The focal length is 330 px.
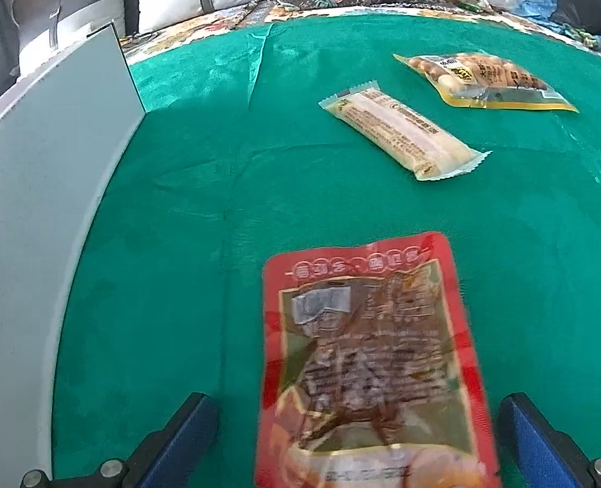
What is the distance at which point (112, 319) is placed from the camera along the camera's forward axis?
0.14 meters

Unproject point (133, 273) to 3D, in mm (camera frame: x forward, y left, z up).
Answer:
(151, 84, -11)

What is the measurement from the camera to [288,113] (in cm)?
21.6

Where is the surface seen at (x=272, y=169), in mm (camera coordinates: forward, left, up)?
(179, 16, 41)

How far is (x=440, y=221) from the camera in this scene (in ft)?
0.47

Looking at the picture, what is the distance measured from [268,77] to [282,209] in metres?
0.17

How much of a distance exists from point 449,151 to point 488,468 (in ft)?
0.49

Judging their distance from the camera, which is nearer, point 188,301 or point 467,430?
point 467,430

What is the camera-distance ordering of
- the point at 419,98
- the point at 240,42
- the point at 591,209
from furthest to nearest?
the point at 240,42, the point at 419,98, the point at 591,209

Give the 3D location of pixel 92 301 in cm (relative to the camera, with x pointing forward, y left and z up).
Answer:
(14.5, 10.8, -2.4)

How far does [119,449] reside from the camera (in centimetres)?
10.0

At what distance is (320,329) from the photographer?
112mm

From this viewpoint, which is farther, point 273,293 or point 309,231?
point 309,231

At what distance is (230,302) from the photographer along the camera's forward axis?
5.19 inches

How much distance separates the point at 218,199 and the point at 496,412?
15.9 cm

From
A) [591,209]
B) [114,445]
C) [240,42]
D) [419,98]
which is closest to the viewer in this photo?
[114,445]

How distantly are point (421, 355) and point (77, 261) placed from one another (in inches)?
7.33

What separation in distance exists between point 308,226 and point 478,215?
8.0 centimetres

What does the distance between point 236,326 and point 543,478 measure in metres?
0.12

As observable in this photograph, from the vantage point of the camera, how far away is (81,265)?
0.16m

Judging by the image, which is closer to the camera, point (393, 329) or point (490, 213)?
point (393, 329)

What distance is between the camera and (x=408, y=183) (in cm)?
15.9

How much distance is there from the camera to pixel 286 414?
3.75 inches
